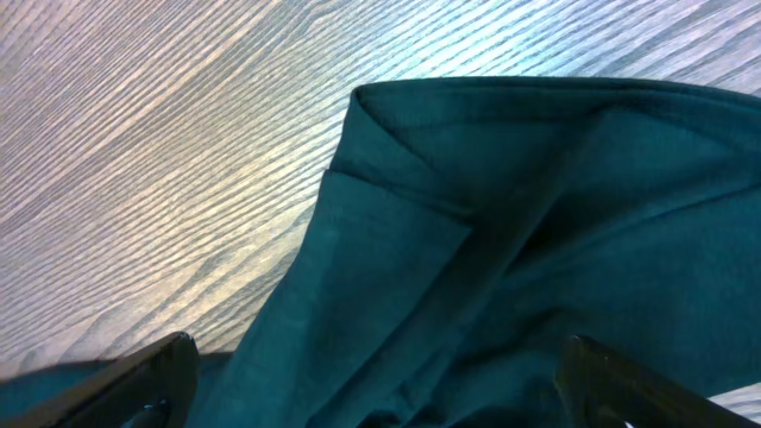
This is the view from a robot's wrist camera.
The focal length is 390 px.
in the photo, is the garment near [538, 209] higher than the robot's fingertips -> Yes.
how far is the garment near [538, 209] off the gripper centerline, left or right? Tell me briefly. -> Around 7.1 cm right.
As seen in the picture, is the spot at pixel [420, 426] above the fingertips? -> No.
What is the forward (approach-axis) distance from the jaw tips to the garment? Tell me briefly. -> 8.4 cm ahead.
